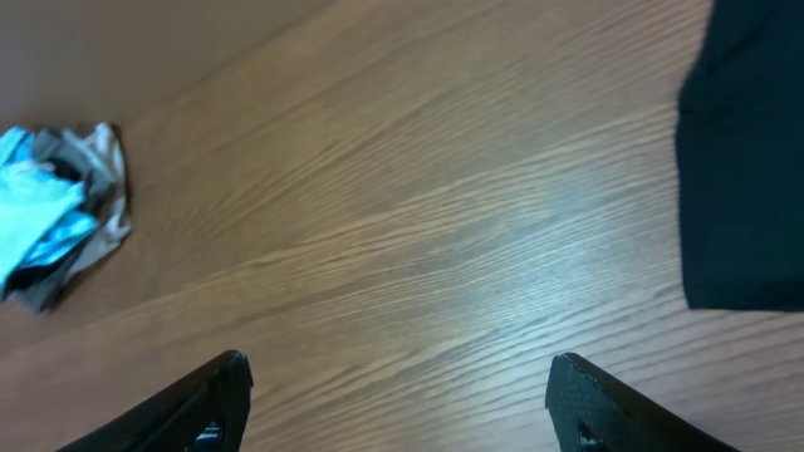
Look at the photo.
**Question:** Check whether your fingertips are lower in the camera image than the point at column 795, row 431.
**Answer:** Nope

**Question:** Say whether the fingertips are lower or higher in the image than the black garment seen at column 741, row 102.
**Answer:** Lower

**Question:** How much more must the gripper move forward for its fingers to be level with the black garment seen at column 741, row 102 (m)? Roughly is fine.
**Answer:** 0.29 m

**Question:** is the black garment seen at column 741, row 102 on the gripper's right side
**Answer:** Yep

